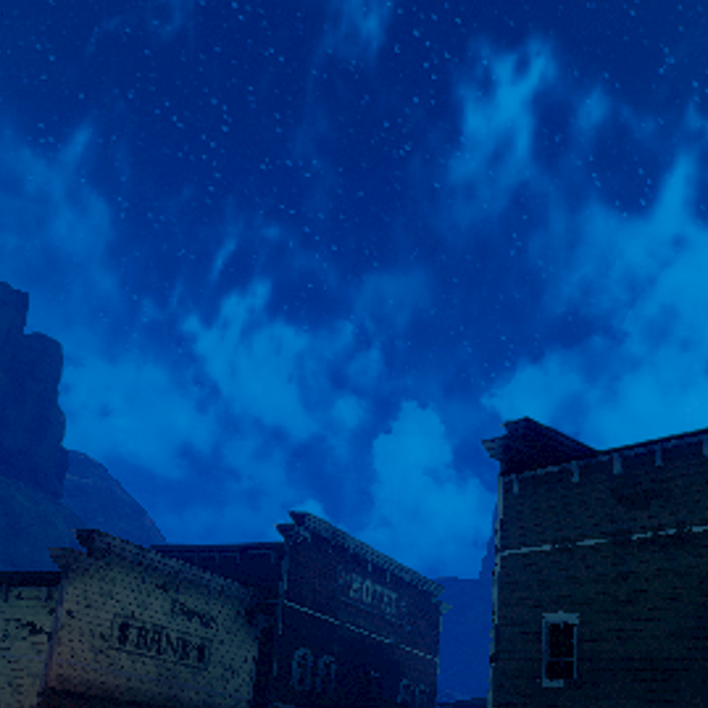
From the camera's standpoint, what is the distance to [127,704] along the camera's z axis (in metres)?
23.2

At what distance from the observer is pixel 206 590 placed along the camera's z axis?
2820cm

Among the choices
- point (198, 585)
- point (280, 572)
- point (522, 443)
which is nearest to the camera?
point (522, 443)

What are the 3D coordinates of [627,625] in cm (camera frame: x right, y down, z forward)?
(597, 604, 1857)

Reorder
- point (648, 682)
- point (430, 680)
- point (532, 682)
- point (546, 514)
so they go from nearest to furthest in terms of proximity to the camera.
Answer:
point (648, 682) < point (532, 682) < point (546, 514) < point (430, 680)

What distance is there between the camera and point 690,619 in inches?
695

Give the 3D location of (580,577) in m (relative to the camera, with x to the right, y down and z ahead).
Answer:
(5.27, 5.35, 19.92)

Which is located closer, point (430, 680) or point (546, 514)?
point (546, 514)

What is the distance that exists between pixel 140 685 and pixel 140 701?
49 cm

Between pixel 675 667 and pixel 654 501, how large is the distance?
3.69 metres

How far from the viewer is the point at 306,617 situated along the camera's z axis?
111 feet

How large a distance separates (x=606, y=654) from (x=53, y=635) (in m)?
14.4

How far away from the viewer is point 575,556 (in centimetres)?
2024

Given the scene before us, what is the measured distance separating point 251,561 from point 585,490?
1718cm

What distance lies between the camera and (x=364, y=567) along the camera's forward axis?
38.8 metres

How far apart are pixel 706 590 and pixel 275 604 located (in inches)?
738

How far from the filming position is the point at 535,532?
70.0ft

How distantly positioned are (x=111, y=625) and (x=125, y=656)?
1161 mm

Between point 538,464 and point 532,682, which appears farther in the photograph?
point 538,464

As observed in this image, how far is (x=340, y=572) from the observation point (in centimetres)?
3679

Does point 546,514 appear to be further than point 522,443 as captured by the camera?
No

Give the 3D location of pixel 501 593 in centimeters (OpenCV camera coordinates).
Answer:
(373, 620, 2136)

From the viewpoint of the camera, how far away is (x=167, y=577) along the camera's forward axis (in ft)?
87.0
